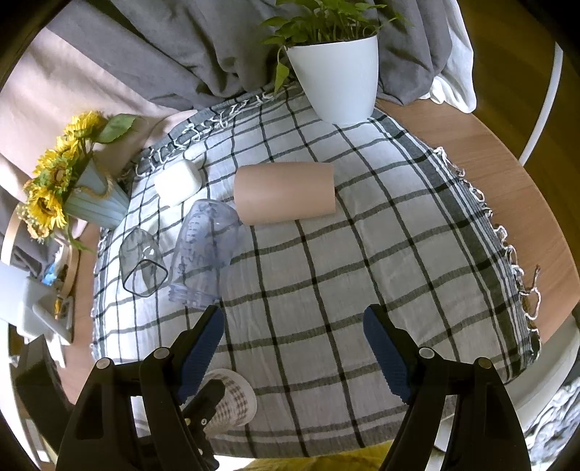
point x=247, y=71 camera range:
0.323 m.
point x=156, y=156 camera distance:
0.428 m.
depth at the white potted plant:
0.238 m.
